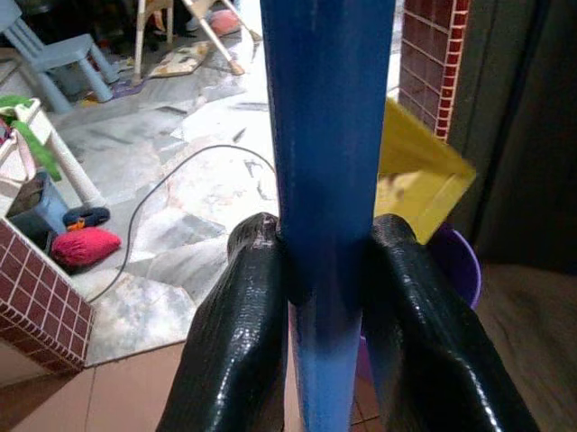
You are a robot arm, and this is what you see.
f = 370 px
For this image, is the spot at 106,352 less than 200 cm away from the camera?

yes

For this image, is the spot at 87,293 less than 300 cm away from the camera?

yes

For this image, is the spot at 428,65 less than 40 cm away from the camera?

no

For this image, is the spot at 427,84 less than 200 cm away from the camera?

yes

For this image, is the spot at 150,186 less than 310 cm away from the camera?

yes

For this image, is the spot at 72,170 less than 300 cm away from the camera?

yes

